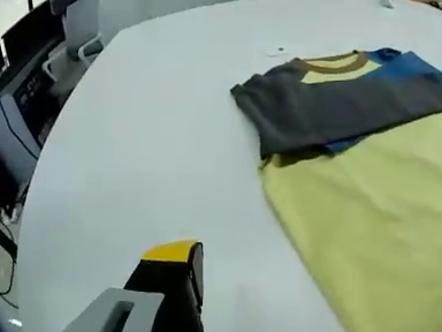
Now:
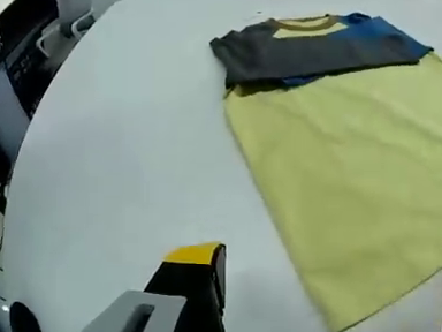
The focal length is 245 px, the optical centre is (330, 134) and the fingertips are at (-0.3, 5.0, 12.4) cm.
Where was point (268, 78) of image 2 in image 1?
[310, 145]
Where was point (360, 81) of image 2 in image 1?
[407, 136]
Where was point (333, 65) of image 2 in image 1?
[375, 119]
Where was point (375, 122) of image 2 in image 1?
[429, 187]
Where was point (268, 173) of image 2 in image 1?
[327, 270]
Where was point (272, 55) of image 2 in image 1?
[306, 109]
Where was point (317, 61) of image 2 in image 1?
[356, 115]
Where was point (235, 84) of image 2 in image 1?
[272, 154]
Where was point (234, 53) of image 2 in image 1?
[261, 105]
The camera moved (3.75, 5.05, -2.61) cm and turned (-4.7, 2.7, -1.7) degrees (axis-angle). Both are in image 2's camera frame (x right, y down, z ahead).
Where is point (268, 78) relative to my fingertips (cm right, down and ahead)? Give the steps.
In image 1: (310, 145)
Lens distortion: small
Without the rotation = (310, 145) rotated by (4.7, -2.7, 1.7) degrees = (298, 124)
Parallax in y = 124 - 78 = 46 px
Pixels from centre = 124 - 134 = -10 px
Depth = (focal length · move down - pixels from centre · move ahead) / parallax = (245 · 5.05 - (-10) · (-2.61)) / 46 = (1237.25 - 26.1) / 46 = 1211.15 / 46 = 26.3 cm
Right of the camera ≈ -6.9 cm
Down from the camera ≈ -6.2 cm
From the fingertips = (right, down, depth) - fingertips = (-6.9, -6.2, 26.3) - (-0.3, 5.0, 12.4) = (-6.6, -11.2, 13.9) cm
Between the fingers? no
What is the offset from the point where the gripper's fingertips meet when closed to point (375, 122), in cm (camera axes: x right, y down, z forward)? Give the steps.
In image 1: (429, 187)
Lens distortion: too large to triangulate
Estimated depth ≈ 25.1 cm
Right of the camera = (x - centre x) · depth / focal length = (375 - 330) · 25.1 / 245 = 4.6 cm
Down from the camera = (y - centre y) · depth / focal length = (122 - 134) · 25.1 / 245 = -1.2 cm
From the fingertips = (right, down, depth) - fingertips = (4.6, -1.2, 25.1) - (-0.3, 5.0, 12.4) = (4.9, -6.2, 12.7) cm
Between the fingers? no
